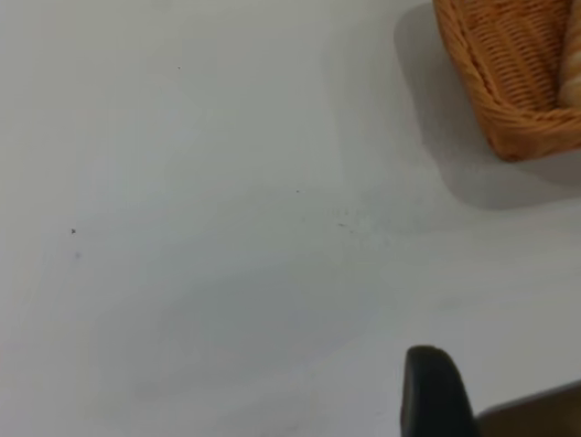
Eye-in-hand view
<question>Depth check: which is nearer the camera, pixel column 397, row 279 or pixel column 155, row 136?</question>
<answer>Pixel column 397, row 279</answer>
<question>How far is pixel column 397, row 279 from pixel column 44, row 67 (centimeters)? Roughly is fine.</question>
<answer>33 centimeters</answer>
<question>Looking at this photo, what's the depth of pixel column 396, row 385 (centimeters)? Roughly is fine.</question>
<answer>39 centimeters</answer>
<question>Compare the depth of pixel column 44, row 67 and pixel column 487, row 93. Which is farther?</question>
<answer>Pixel column 44, row 67</answer>
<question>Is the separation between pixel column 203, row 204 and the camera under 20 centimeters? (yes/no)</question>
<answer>No</answer>
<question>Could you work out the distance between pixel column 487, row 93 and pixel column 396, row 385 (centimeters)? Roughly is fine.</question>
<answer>18 centimeters</answer>
